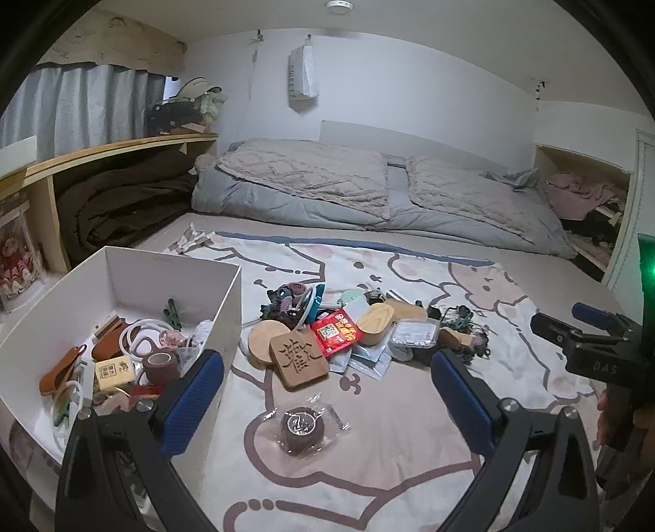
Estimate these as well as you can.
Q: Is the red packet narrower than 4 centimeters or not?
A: No
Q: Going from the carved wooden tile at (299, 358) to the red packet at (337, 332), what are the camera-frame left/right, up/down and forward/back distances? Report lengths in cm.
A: right by 5.2, up by 2.8, forward by 3.6
